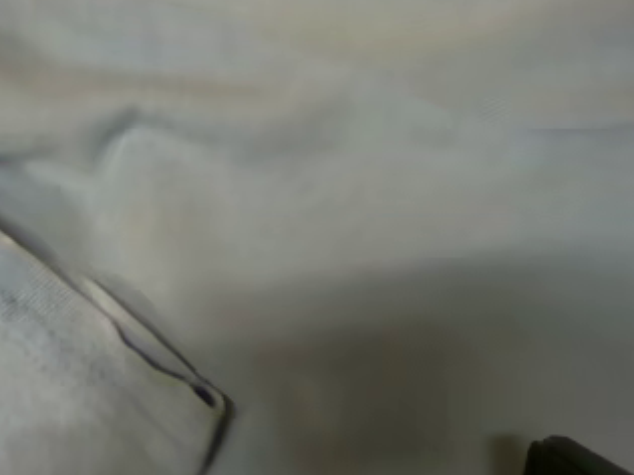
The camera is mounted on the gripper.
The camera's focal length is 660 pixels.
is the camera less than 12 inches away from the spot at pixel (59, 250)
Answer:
yes
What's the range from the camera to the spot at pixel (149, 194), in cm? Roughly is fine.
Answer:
The spot at pixel (149, 194) sits about 14 centimeters away.
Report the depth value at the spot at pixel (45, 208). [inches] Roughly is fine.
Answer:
The spot at pixel (45, 208) sits about 5 inches away.
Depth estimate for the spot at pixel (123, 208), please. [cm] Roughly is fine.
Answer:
14 centimeters or so.
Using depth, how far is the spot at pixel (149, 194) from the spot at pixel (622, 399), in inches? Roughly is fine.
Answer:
I'd say 4 inches.
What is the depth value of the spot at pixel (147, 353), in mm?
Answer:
The spot at pixel (147, 353) sits about 126 millimeters away.
